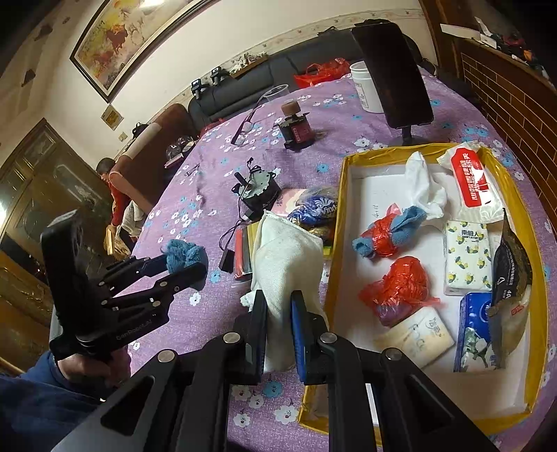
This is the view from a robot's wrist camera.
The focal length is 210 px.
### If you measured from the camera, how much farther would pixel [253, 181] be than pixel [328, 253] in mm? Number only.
87

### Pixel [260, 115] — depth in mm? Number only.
619

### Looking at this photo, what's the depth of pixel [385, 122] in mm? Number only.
319

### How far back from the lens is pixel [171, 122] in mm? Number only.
1506

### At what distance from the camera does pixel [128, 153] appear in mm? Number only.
1189

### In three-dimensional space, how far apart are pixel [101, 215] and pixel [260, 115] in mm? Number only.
3278

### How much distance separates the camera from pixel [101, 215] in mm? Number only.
2520

